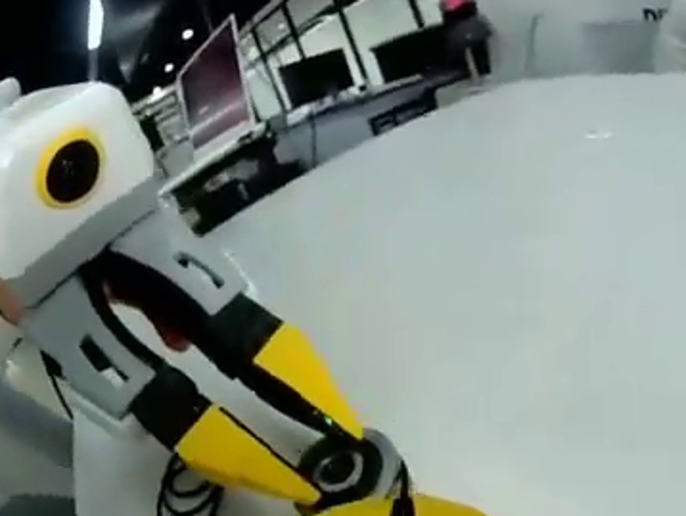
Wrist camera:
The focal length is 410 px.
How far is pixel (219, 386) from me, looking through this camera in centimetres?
24
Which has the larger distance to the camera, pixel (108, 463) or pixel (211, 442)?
pixel (108, 463)
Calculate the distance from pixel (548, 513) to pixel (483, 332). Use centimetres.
10
